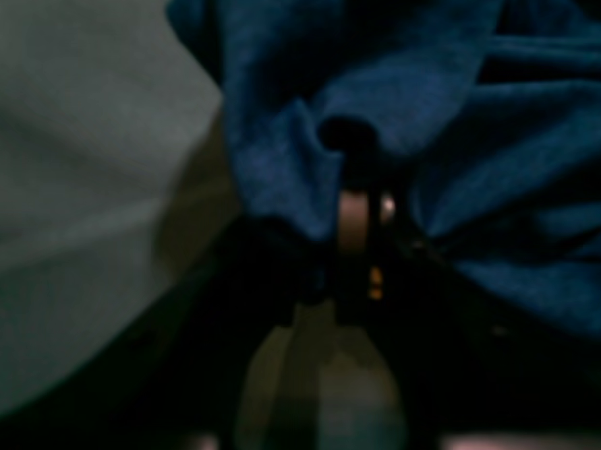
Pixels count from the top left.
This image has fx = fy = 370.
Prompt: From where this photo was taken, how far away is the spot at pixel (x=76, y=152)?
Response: About 13.6 centimeters.

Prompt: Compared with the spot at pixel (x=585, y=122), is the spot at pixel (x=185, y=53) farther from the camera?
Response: Yep.

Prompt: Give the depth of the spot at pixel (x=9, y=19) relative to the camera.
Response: About 13.3 centimeters.

